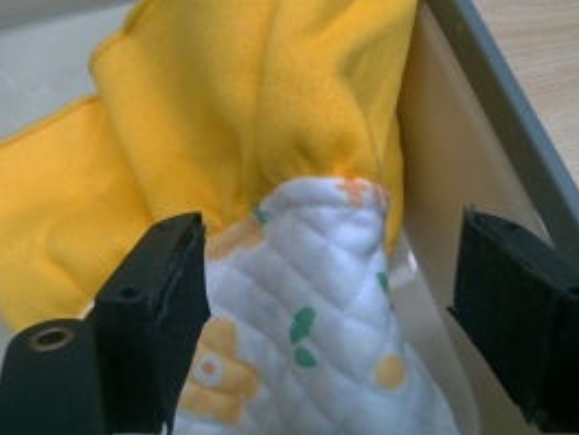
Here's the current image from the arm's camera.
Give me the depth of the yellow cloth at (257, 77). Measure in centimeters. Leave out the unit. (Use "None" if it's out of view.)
11.1
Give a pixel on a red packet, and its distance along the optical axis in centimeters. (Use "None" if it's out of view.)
None
